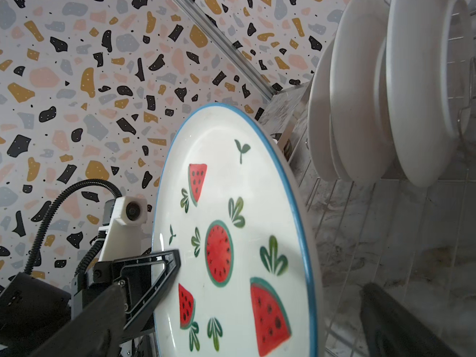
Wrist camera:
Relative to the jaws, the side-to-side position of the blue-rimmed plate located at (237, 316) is 0.2 cm to the left.
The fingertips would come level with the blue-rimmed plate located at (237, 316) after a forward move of 3.1 cm.
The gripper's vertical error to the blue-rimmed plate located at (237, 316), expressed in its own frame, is 6.1 cm down.
